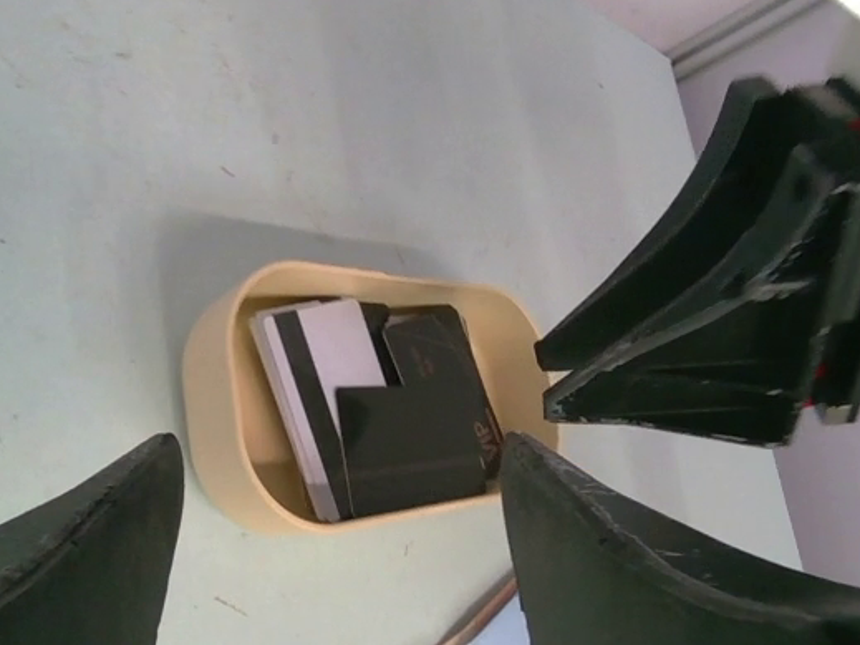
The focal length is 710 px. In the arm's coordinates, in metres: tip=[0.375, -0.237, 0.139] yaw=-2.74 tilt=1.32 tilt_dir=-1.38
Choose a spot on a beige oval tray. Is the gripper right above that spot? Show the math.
Beige oval tray: at (239, 446)
Where the gripper would land: (101, 523)
Gap right in the image ≈ 0.027 m
Gap up in the image ≈ 0.022 m
Image right, in the arm's axes = (cos(yaw), sin(yaw)) = (cos(-2.74), sin(-2.74)) = (-0.920, -0.391)
Image up, in the arm's axes = (-sin(yaw), cos(yaw)) = (0.391, -0.920)
Move = gap right × image right + gap up × image up = 0.027 × (-0.920, -0.391) + 0.022 × (0.391, -0.920) = (-0.016, -0.031) m
New position = tip + move = (0.375, -0.237) + (-0.016, -0.031) = (0.359, -0.268) m
Length of the move = √((-0.016)² + (-0.031)²) = 0.035 m
Lined up (within 0.02 m)? 0.035 ≥ 0.02, so no
